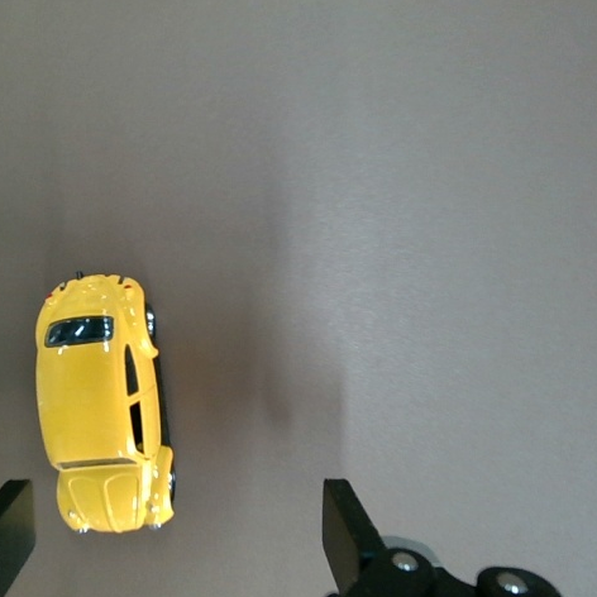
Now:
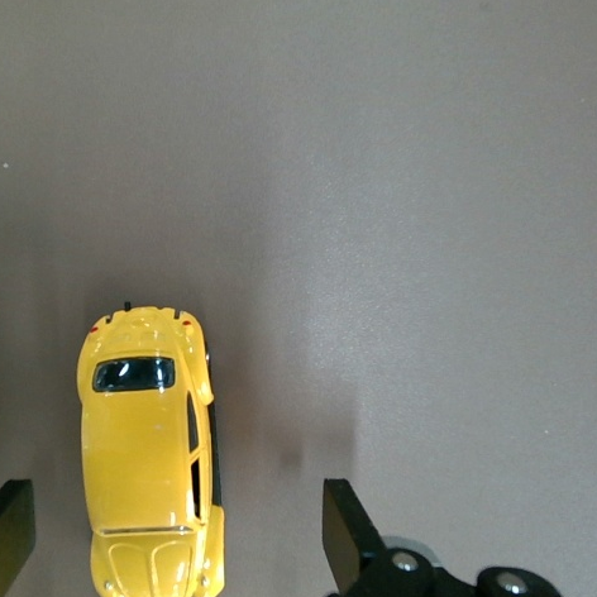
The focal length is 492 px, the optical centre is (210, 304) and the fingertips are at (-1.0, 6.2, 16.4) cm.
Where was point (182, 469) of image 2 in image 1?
[121, 409]
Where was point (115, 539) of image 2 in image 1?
[73, 473]
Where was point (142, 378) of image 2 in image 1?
[86, 334]
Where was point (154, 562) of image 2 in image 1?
[107, 492]
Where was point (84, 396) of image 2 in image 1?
[39, 353]
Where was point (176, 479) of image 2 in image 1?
[116, 418]
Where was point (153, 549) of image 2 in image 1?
[105, 481]
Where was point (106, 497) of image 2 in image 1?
[61, 436]
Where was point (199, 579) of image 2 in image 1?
[147, 506]
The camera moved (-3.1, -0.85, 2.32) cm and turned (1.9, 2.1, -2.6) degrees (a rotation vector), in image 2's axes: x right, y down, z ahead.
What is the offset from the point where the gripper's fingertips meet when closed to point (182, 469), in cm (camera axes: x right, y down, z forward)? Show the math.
In image 1: (121, 409)
Lens distortion: small
Without the rotation = (121, 409) rotated by (-1.9, -2.1, 2.6) degrees = (96, 422)
Shift in x = 96 - 182 = -86 px
Pixels from centre = 96 - 210 = -114 px
Depth = (focal length · move right - pixels from centre · move ahead) / shift = (492 · (-3.1) - (-114) · 2.32) / (-86) = (-1525.2 - (-264.48)) / (-86) = -1260.72 / (-86) = 14.7 cm
Right of the camera = (x - centre x) · depth / focal length = (182 - 210) · 14.7 / 492 = -0.8 cm
Down from the camera = (y - centre y) · depth / focal length = (469 - 304) · 14.7 / 492 = 4.9 cm
From the fingertips = (right, down, depth) - fingertips = (-0.8, 4.9, 14.7) - (-1.0, 6.2, 16.4) = (0.2, -1.3, -1.7) cm
Is that point where the fingertips would close? maybe
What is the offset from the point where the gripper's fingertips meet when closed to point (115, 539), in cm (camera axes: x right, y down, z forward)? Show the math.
In image 1: (73, 473)
Lens distortion: small
Without the rotation = (73, 473) rotated by (-1.9, -2.1, 2.6) degrees = (43, 487)
Shift in x = 43 - 115 = -72 px
Pixels from centre = 43 - 210 = -167 px
Depth = (focal length · move right - pixels from centre · move ahead) / shift = (492 · (-3.1) - (-167) · 2.32) / (-72) = (-1525.2 - (-387.44)) / (-72) = -1137.76 / (-72) = 15.8 cm
Right of the camera = (x - centre x) · depth / focal length = (115 - 210) · 15.8 / 492 = -3.1 cm
Down from the camera = (y - centre y) · depth / focal length = (539 - 304) · 15.8 / 492 = 7.5 cm
From the fingertips = (right, down, depth) - fingertips = (-3.1, 7.5, 15.8) - (-1.0, 6.2, 16.4) = (-2.1, 1.3, -0.6) cm
Is that point where the fingertips would close? maybe
